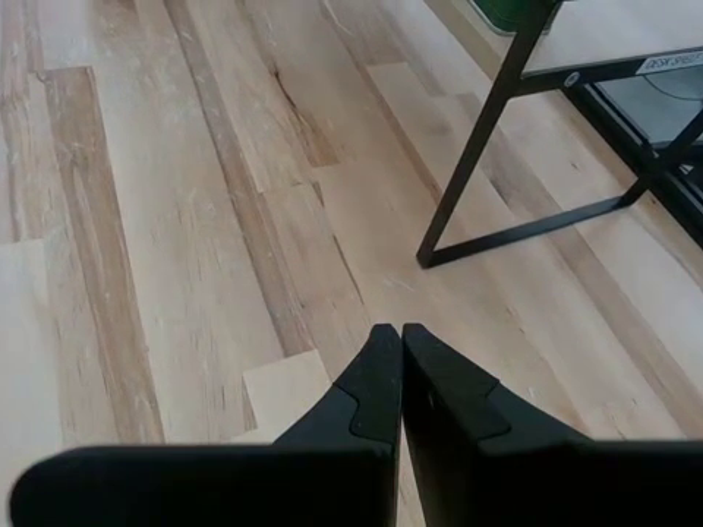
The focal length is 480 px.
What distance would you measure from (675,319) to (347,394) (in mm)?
345

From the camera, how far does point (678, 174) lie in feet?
1.273

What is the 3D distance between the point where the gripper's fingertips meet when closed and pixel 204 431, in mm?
170

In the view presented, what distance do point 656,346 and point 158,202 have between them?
13.48 inches

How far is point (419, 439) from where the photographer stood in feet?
0.281

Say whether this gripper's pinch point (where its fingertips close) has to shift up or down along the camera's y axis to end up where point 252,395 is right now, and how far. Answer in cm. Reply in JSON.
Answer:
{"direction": "down", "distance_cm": 5.2}

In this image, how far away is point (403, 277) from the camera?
31.1cm

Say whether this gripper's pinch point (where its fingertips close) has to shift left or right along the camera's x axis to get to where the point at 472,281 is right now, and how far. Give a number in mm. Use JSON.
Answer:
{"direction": "right", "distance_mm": 69}

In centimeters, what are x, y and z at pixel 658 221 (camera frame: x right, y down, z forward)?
(24.9, -3.4, 38.2)

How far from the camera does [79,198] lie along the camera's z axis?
0.305m

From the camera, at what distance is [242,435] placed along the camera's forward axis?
0.795 feet

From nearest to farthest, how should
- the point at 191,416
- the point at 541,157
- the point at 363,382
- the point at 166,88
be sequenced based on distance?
the point at 363,382, the point at 191,416, the point at 166,88, the point at 541,157

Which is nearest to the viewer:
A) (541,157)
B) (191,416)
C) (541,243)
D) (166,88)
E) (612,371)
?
(191,416)

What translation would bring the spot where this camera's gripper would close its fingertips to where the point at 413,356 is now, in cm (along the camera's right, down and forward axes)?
(-0.1, -0.2, -2.3)

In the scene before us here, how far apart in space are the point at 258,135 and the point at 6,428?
0.785ft

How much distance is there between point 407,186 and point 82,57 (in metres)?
0.276

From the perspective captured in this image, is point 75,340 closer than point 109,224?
Yes

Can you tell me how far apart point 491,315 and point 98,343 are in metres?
0.230

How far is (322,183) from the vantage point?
0.344 meters

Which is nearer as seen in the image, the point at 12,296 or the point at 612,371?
the point at 12,296

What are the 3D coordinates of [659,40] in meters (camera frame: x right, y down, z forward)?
(0.152, -0.110, 0.231)

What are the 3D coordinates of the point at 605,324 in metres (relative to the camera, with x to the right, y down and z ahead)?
(0.170, 0.041, 0.316)

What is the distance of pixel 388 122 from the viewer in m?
0.393

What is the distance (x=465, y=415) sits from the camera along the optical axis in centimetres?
6.5

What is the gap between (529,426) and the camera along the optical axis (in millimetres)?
62

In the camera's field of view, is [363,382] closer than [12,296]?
Yes

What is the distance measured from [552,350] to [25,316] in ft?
1.006
